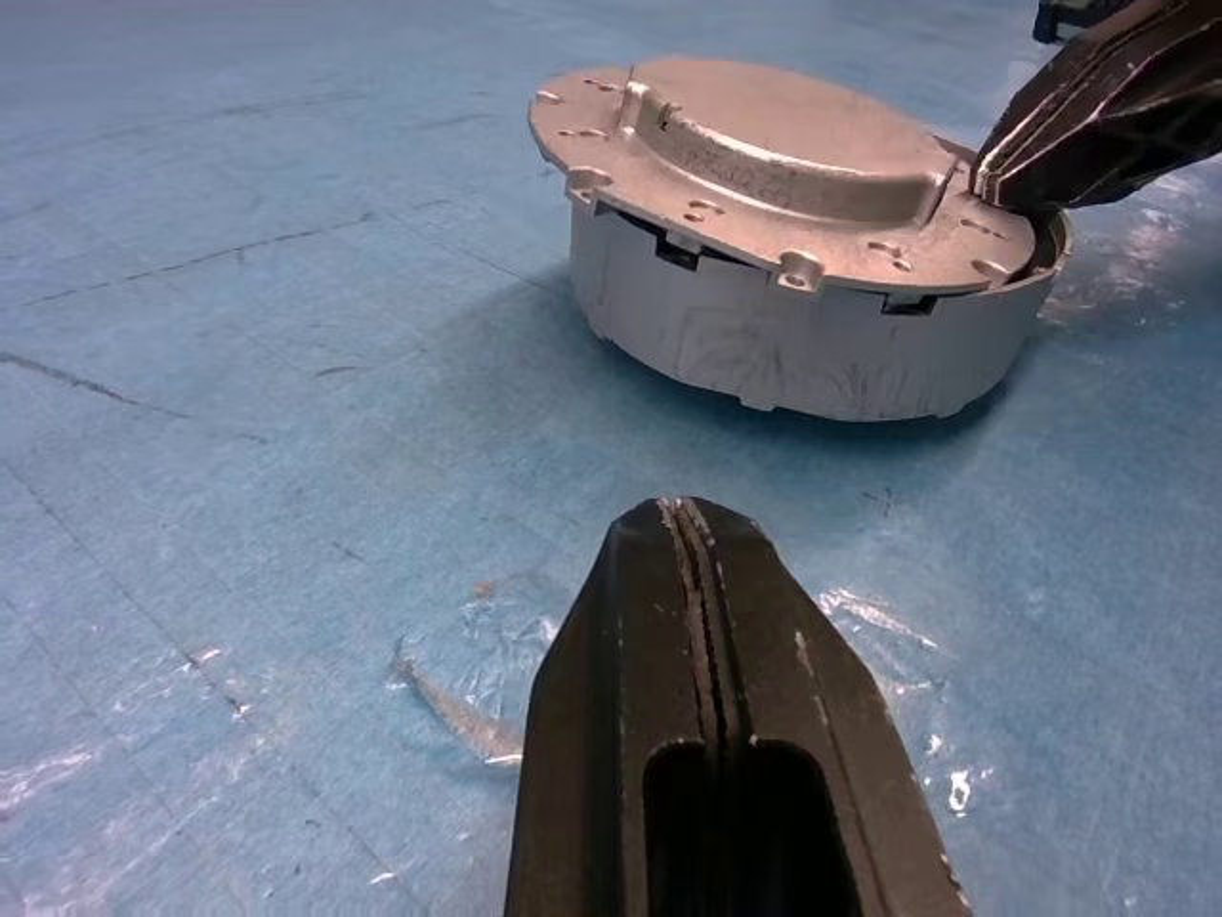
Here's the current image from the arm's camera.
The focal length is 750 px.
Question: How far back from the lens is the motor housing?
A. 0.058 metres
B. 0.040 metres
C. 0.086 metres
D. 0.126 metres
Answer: D

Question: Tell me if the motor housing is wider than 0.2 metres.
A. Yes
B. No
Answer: B

